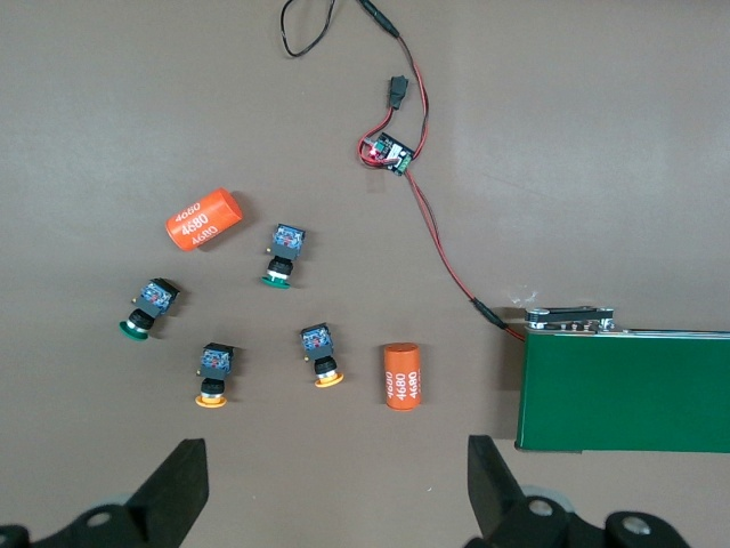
<question>What left-right shift would put the TCP in line with the orange cylinder located at <201, 222>, in inches?</question>
<answer>Left by 7.5 in</answer>
<question>How far forward along the gripper's axis does the orange cylinder located at <201, 222> sit relative to the gripper's fingertips, in inches?</question>
<answer>~14.6 in</answer>
<question>To aim straight at the orange cylinder located at <201, 222>, how far up or down in the gripper frame should the gripper travel, in inches?</question>
<answer>Up by 3.9 in</answer>
